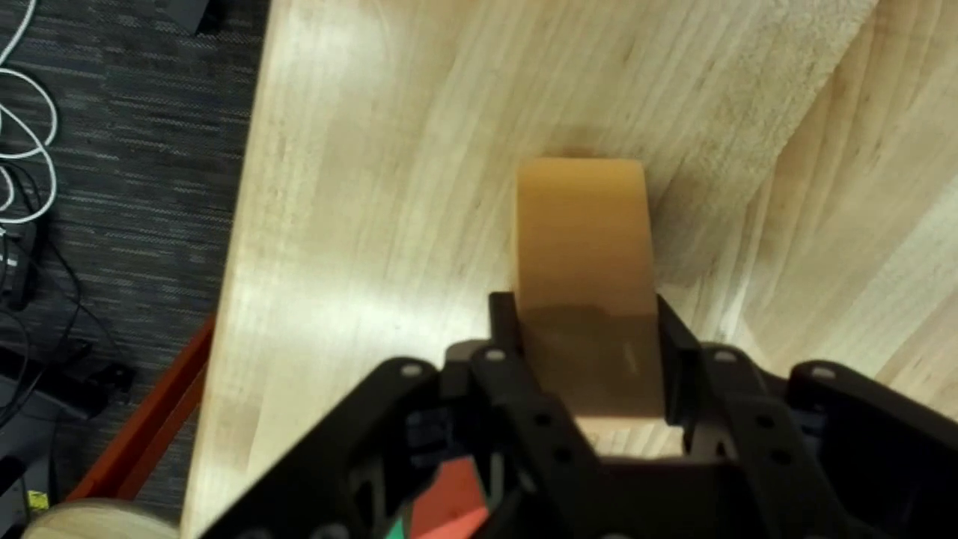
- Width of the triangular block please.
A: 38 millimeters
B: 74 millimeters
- A
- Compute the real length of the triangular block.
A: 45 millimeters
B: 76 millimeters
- B
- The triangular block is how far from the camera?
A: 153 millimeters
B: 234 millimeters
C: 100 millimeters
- A
